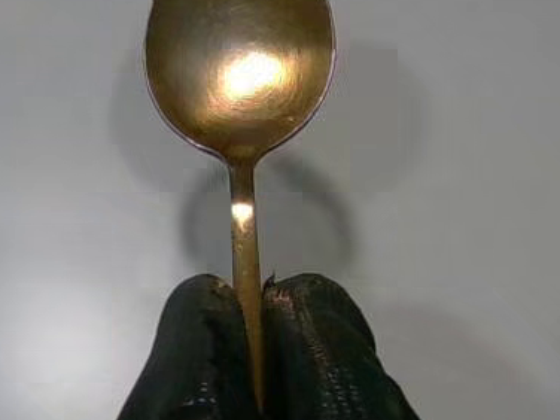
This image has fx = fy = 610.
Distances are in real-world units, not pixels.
distance between the spot at column 186, row 12 and the spot at column 288, row 283: 59 mm
the spot at column 359, row 319 range from camera: 84 mm
distance camera to the spot at column 335, row 368: 71 mm
the spot at column 177, row 39–the spot at column 206, row 87 distance: 11 mm
the spot at column 359, row 319 distance from the spot at column 335, row 368: 14 mm
the spot at column 206, row 87 range from camera: 120 mm
